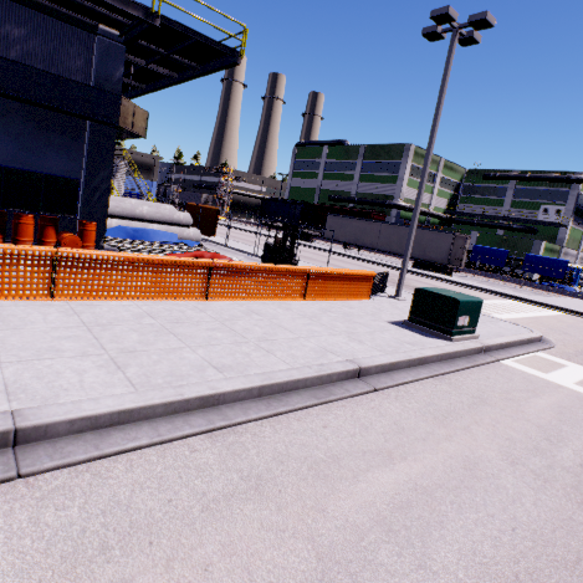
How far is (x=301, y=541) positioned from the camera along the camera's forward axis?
134 inches

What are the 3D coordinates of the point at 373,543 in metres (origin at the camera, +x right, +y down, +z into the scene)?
(0.71, 2.17, 3.53)

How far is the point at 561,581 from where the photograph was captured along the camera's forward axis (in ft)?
11.5

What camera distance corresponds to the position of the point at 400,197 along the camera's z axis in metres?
54.3

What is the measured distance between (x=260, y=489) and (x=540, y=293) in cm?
3508

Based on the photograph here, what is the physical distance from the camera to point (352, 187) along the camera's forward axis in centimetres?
6050

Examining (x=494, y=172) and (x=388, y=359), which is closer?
(x=388, y=359)

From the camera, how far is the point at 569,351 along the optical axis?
42.2ft

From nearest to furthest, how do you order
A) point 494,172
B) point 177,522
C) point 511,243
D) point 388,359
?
1. point 177,522
2. point 388,359
3. point 511,243
4. point 494,172

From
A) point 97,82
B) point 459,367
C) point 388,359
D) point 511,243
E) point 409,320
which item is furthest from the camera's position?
point 511,243

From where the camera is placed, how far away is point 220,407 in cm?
522

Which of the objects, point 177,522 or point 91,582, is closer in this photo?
point 91,582

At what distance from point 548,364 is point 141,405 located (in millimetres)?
10535

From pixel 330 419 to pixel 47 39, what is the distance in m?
15.2

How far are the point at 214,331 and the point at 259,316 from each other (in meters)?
1.80

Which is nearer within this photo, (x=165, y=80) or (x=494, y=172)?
(x=165, y=80)

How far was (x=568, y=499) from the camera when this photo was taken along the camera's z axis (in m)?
4.71

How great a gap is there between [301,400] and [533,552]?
3.04 meters

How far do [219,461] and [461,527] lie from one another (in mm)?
2465

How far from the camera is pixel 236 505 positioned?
3682 mm

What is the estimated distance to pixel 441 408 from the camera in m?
6.62

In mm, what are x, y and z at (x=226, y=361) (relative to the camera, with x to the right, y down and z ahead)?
(-1007, 1075, 6258)

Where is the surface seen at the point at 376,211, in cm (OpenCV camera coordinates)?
(1115, -1056, 5197)
